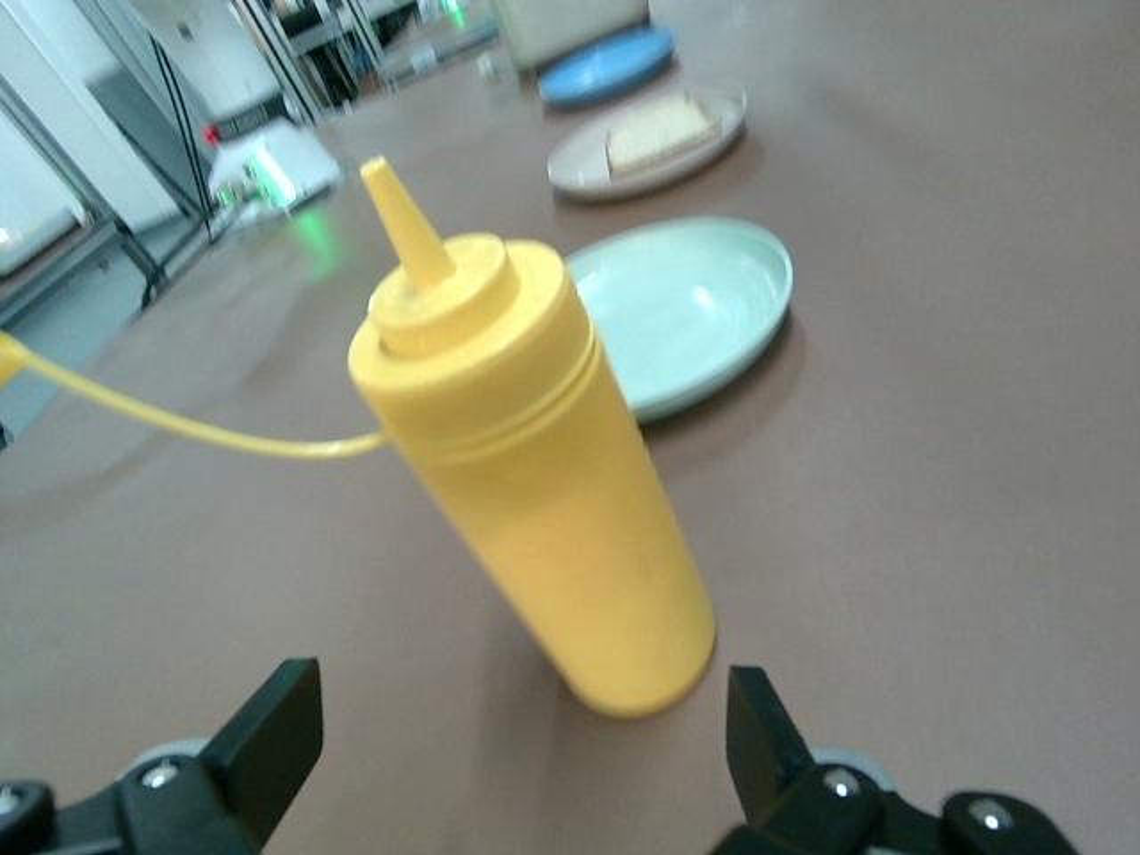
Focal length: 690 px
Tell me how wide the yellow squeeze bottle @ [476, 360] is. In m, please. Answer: approximately 0.057 metres
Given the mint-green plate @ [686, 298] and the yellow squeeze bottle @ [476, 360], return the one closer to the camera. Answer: the yellow squeeze bottle
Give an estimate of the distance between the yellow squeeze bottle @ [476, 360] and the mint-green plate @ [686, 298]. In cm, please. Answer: approximately 31.4 centimetres
